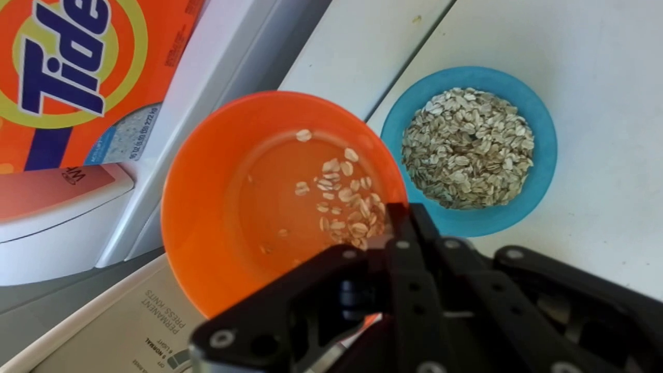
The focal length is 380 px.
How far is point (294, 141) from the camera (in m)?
0.19
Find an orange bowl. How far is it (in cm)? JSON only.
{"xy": [206, 202], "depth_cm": 19.7}
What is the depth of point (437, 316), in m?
0.09
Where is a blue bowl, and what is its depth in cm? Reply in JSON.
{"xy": [541, 170], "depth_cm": 26.6}
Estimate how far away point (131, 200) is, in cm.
42.9
